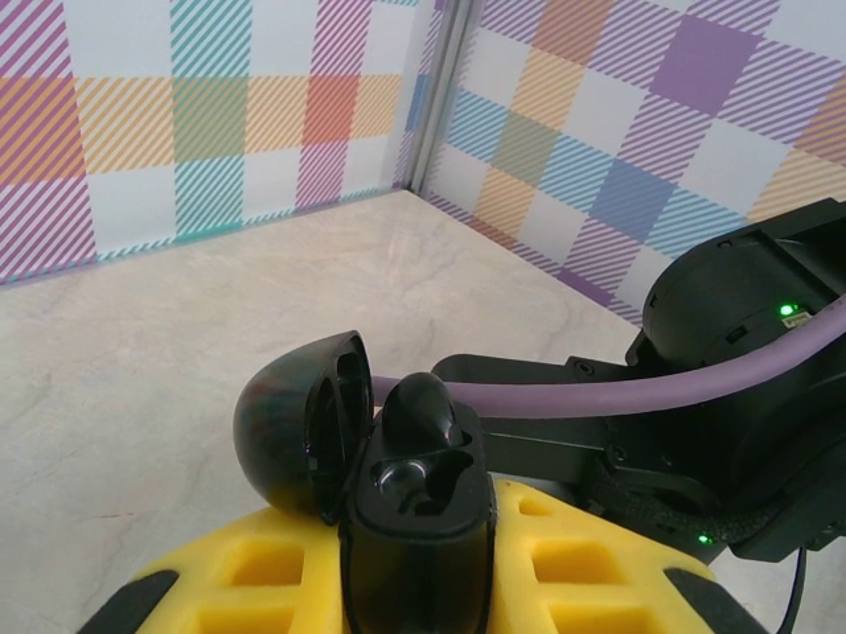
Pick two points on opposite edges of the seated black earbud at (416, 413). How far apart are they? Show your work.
Real span ≈ 1.2 cm
Edge pixels: (382, 420), (452, 407)
Span in the image = sqrt((452 - 382)^2 + (420 - 407)^2) = 71 px
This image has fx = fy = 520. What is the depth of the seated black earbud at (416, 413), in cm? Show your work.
Depth = focal length * real span / span in the image = 520 * 1.2 / 71 = 8.8 cm
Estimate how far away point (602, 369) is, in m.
0.191
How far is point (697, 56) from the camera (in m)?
0.607
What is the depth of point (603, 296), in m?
0.774
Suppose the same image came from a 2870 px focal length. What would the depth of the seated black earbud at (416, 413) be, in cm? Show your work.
Depth = focal length * real span / span in the image = 2870 * 1.2 / 71 = 48.5 cm
